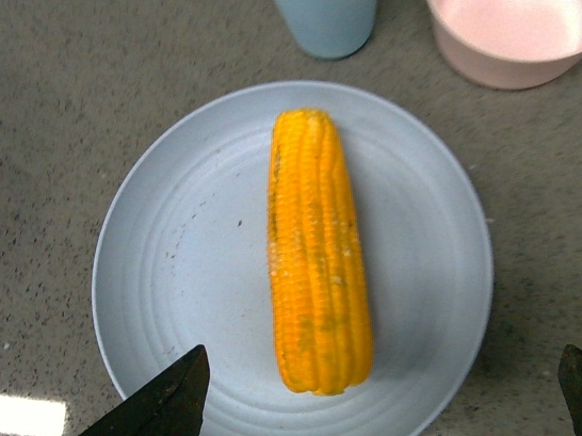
Direction to move the gripper sideways, away from the bowl at (x=501, y=43): left.
Increasing the gripper's distance from the cup requires a lateral move to the right.
With the bowl at (x=501, y=43) as the reference, the corn lies to the left in the picture.
